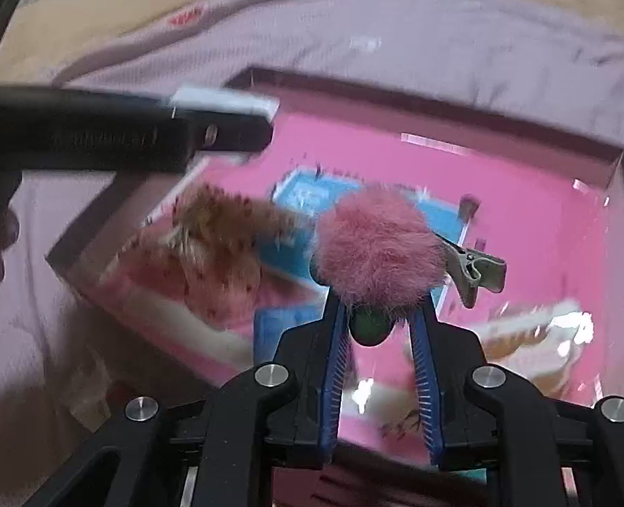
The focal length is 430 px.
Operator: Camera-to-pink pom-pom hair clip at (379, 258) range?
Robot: 0.110 metres.
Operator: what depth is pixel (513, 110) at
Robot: 0.304 metres.
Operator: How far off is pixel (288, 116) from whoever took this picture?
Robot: 0.334 metres.
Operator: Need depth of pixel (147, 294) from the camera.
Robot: 0.239 metres.
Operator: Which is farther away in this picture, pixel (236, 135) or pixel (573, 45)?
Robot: Pixel (573, 45).
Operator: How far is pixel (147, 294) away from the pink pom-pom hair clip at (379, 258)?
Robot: 0.174 metres.
